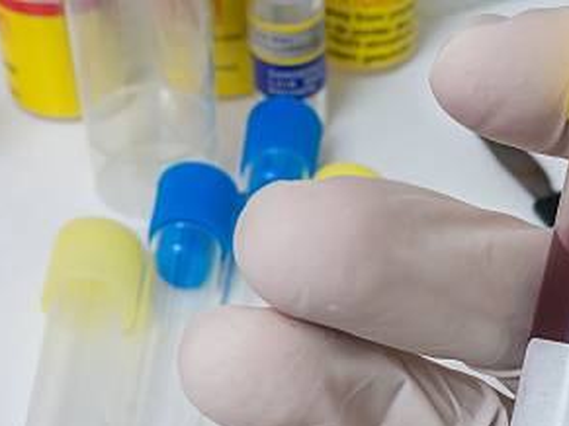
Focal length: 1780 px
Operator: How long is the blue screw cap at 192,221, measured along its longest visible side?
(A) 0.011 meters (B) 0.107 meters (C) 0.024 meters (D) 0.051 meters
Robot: (C) 0.024 meters
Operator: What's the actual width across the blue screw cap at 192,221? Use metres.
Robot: 0.016 meters
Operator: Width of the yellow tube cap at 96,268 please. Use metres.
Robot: 0.019 meters
